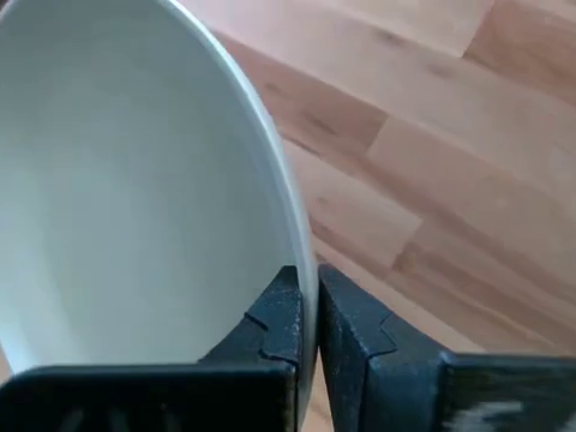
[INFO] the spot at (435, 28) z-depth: 23.3 cm
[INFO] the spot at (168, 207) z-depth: 15.4 cm
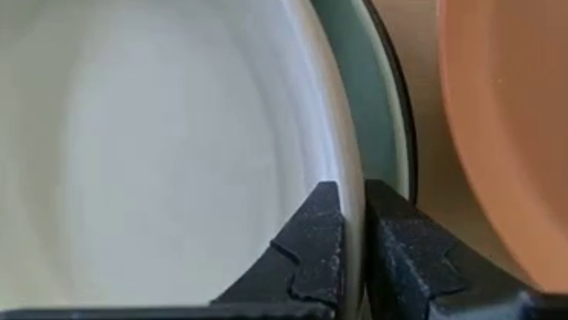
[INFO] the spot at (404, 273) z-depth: 7.2 cm
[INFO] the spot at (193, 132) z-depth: 16.3 cm
